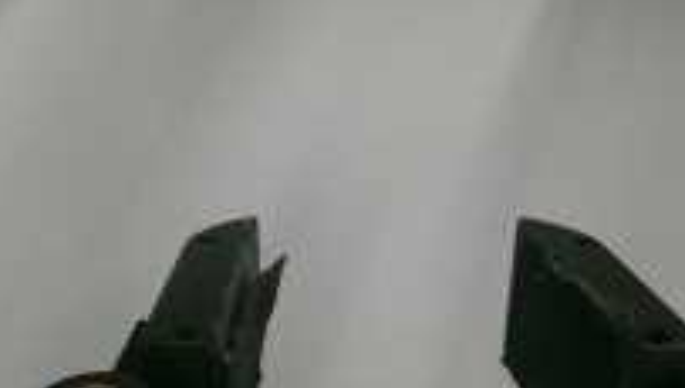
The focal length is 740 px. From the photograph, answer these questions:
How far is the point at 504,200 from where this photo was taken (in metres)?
0.242

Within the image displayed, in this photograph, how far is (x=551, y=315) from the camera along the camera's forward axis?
0.297ft

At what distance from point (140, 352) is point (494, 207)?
18.1 cm

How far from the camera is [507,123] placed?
0.836 feet

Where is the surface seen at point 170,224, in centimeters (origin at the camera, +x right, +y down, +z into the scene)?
(-5.4, 1.0, 22.7)

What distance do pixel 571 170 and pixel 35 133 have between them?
0.583 ft

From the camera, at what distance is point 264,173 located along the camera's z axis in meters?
0.238

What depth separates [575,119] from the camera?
0.258 m

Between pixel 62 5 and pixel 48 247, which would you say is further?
pixel 62 5

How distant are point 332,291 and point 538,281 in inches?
5.25

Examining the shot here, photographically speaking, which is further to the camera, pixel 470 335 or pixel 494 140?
pixel 494 140

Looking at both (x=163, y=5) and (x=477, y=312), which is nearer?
(x=477, y=312)

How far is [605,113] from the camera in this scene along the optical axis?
261 millimetres

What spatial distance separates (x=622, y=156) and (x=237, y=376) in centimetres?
20.6

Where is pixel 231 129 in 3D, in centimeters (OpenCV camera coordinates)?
(-3.7, -2.1, 24.3)

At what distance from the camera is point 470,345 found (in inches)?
8.69

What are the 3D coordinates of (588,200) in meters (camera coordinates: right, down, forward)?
(0.082, 0.002, 0.245)

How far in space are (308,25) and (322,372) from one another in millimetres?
123

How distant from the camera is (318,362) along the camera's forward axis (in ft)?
0.702

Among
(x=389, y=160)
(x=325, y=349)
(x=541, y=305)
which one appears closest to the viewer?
(x=541, y=305)

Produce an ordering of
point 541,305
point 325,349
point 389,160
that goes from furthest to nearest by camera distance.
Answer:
point 389,160 → point 325,349 → point 541,305

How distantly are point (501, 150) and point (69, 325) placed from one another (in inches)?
5.87

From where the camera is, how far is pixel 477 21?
10.68 inches
